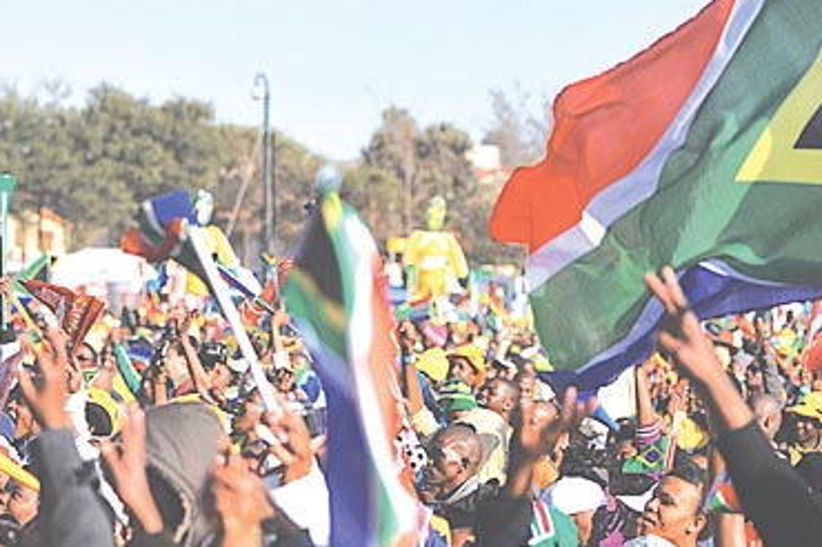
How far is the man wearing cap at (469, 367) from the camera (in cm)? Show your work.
Endpoints: (470, 343), (470, 386)
Actual size ~ 30.3 cm
Size in the image = 386 - 343 = 43 px
Focal length ~ 1720 px
Depth = focal length * actual size / size in the image = 1720 * 30.3 / 43 = 1212.0 cm
